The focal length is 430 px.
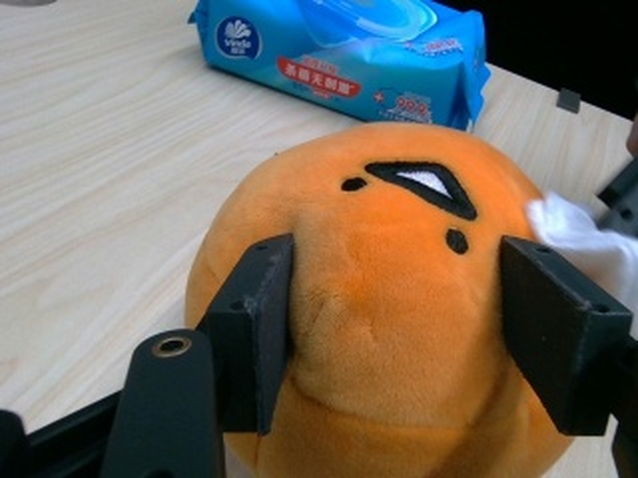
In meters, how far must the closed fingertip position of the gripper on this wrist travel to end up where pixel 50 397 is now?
0.13

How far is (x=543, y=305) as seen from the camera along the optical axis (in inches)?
2.90

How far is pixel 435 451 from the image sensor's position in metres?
0.08

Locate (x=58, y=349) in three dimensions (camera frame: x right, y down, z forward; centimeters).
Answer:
(-9.5, 4.1, 16.6)

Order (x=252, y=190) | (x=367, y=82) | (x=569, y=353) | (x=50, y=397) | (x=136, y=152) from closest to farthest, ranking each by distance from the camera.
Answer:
(x=569, y=353), (x=252, y=190), (x=50, y=397), (x=136, y=152), (x=367, y=82)

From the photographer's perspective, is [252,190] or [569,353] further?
[252,190]

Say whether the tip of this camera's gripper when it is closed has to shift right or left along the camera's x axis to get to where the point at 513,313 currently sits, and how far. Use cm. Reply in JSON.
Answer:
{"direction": "right", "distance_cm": 1.8}

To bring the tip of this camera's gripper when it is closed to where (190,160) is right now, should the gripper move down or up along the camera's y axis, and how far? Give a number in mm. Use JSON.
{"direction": "up", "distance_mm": 51}

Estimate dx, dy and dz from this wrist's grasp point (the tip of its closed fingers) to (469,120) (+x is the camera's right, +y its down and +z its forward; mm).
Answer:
(83, -88, 177)

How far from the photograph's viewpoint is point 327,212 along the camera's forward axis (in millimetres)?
96

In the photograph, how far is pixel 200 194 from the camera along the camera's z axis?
235mm

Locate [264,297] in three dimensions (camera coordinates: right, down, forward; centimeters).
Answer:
(-0.9, 1.0, 7.4)

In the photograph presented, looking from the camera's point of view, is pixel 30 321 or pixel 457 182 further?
pixel 30 321

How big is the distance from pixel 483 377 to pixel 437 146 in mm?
59

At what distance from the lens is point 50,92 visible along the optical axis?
280 mm

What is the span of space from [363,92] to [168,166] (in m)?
0.13

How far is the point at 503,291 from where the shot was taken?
88 mm

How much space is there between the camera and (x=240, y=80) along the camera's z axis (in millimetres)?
324

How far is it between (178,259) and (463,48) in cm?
21.9

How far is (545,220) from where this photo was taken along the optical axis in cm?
9.5

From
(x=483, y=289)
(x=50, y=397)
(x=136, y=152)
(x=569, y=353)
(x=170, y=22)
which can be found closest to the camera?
(x=569, y=353)

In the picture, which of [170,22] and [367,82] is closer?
[367,82]

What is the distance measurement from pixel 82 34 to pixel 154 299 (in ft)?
0.85

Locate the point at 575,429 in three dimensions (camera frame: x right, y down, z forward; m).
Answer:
(0.042, 0.032, 0.067)

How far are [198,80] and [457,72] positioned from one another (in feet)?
0.59

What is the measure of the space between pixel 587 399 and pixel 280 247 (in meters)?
0.06

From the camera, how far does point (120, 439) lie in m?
0.05
